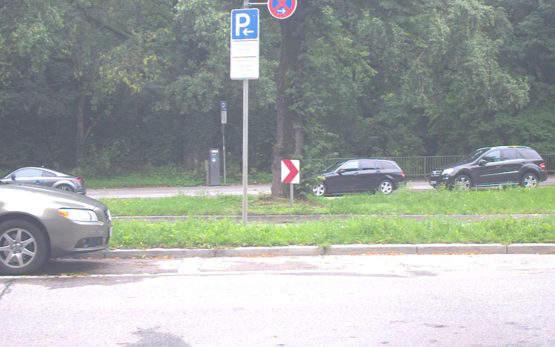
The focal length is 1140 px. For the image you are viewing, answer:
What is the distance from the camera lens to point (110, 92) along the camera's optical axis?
48.4 metres

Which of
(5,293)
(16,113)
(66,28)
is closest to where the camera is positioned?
(5,293)

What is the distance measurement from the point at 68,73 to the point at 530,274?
42909 mm

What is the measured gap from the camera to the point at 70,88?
6075 cm

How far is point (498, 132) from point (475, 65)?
7662 millimetres

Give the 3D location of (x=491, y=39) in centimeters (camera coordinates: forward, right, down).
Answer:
(5449, 1020, -633)

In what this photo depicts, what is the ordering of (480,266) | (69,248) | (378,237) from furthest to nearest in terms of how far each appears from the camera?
1. (378,237)
2. (480,266)
3. (69,248)

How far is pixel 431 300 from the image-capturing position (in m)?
11.3

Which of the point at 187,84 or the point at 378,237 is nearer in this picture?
the point at 378,237

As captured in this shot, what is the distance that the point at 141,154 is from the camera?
174 ft

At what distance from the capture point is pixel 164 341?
903 cm

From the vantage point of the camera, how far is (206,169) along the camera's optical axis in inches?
2055

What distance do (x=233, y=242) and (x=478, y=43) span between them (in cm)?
3595

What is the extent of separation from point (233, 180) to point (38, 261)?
125 ft

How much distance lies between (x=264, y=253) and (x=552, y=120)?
43836mm

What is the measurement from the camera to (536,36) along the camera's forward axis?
60954 mm

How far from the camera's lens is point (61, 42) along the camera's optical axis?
44440 millimetres

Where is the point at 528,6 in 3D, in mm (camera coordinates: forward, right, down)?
(57512, 12653, -8345)

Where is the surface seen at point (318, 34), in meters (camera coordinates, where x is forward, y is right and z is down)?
(25.31, 0.91, -3.05)

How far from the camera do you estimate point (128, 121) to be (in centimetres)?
5551

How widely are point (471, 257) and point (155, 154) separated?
3926 centimetres

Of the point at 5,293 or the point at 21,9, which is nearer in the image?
the point at 5,293

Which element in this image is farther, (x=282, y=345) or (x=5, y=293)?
(x=5, y=293)
